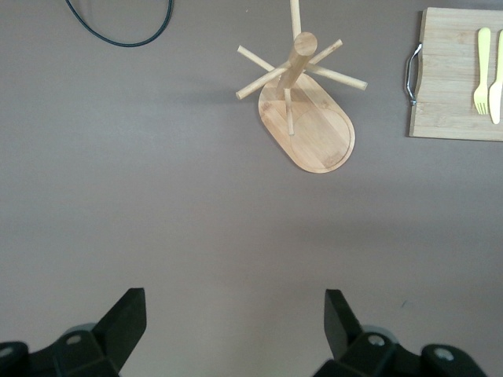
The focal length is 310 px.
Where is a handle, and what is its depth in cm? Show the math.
Location: (484, 33)
Edges: (484, 27), (484, 84)
Span in the image = 84 - 27 = 57 px
Physical span ≈ 10.2 cm
Distance = focal length · physical span / span in the image = 310 · 10.2 / 57 = 55.5 cm
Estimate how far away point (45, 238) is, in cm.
63.7
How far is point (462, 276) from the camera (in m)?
0.65
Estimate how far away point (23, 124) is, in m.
0.61
